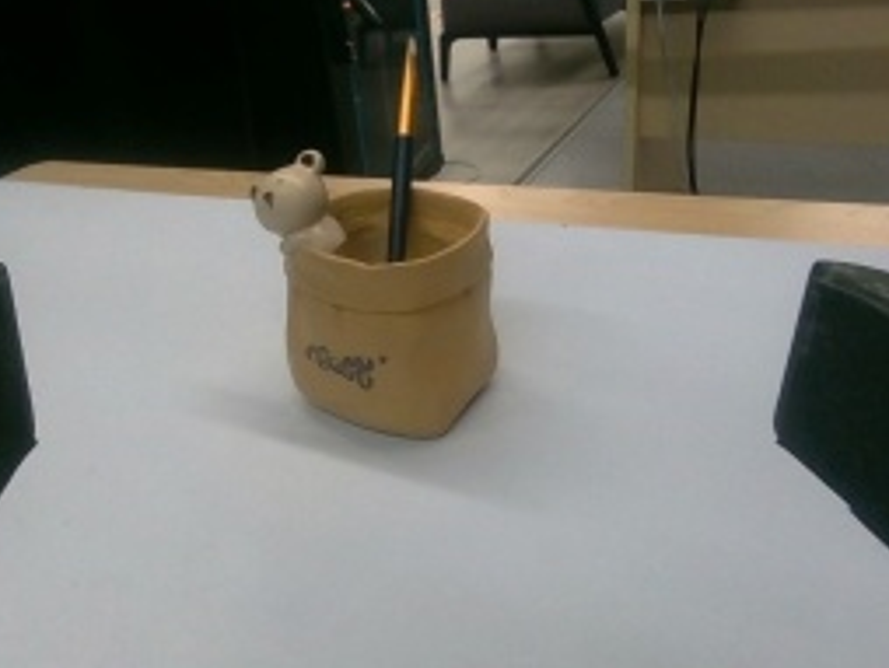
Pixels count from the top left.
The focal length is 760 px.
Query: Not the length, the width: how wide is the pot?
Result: 76 mm
